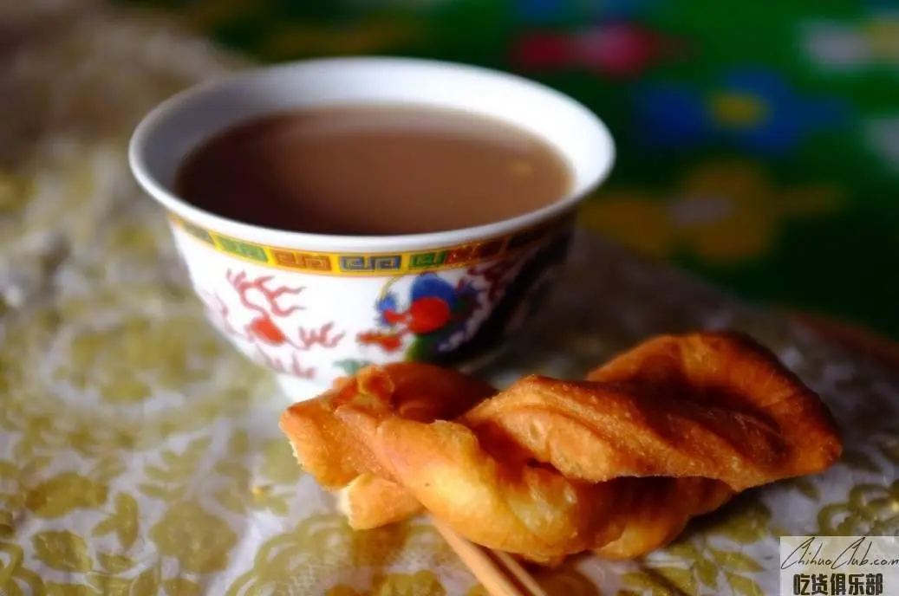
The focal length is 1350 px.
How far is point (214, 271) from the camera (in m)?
0.321
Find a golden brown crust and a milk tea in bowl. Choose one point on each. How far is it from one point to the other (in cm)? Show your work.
Golden brown crust: pixel (583, 445), depth ≈ 27.6 cm
Milk tea in bowl: pixel (370, 210), depth ≈ 33.2 cm
Offset across the image ≈ 7.0 cm
Depth offset = 33.2 − 27.6 = 5.6 cm
Straight-line distance = √(offset across the image² + depth offset²) = √(7.0² + 5.6²) = 9.0 cm
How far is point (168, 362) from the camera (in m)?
0.375
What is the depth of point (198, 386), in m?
0.365
